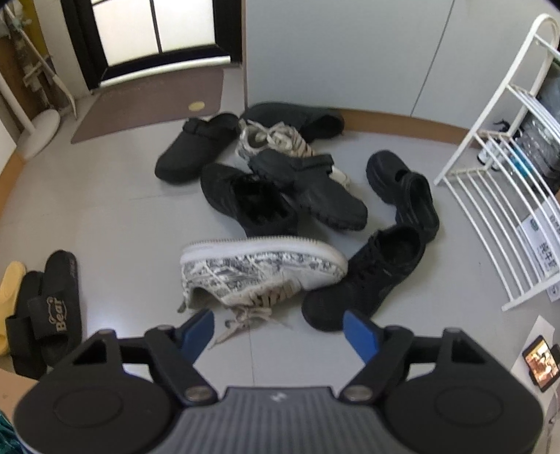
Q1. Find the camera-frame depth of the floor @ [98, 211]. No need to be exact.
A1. Its depth is about 59 cm.

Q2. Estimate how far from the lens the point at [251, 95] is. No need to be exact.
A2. 64 cm, roughly.

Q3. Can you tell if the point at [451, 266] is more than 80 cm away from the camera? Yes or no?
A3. no

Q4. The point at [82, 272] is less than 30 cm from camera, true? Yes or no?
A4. no

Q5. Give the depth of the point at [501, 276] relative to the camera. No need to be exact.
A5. Maybe 51 cm.

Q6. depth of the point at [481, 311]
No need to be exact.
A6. Approximately 50 cm.

